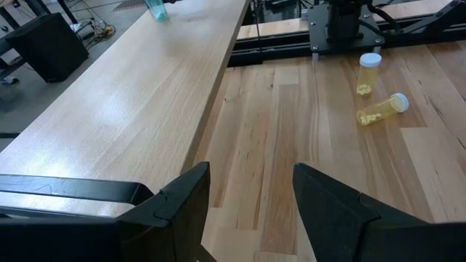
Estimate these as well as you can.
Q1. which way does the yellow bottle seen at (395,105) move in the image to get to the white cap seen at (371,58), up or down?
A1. Up.

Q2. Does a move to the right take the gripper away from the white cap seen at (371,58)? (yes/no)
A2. No.

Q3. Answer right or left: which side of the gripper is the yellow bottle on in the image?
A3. Right.

